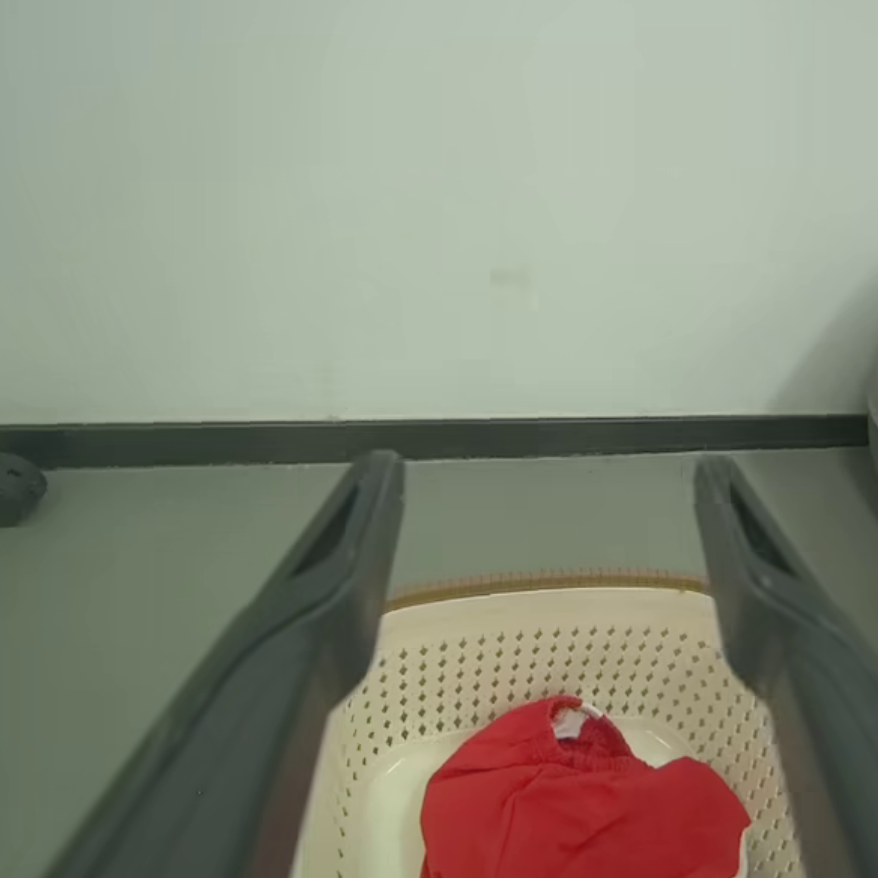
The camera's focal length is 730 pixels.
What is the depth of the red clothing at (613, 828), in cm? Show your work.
Real span ≈ 20.3 cm
Edge pixels: (423, 828), (746, 828)
Span in pixels = 746 - 423 = 323 px
Distance from the camera = focal length × real span / span in pixels = 730 × 20.3 / 323 = 45.9 cm
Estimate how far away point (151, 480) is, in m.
0.662
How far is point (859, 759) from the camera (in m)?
0.072
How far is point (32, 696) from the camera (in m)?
0.500
